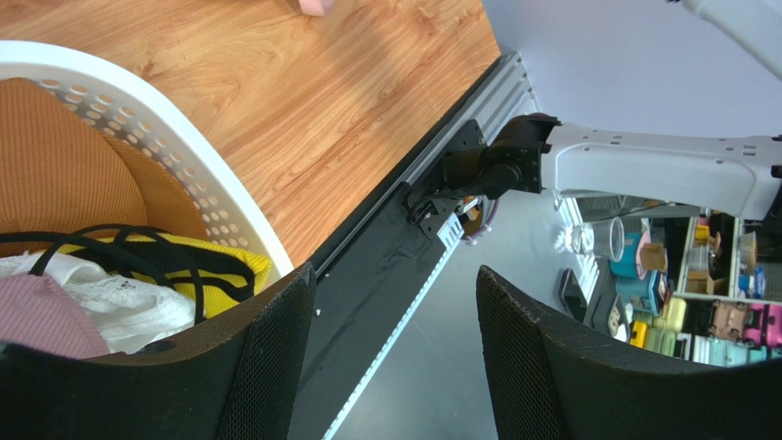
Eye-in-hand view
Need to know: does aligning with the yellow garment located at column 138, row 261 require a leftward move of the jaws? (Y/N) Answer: Y
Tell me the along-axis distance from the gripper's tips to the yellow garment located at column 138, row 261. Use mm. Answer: ~34mm
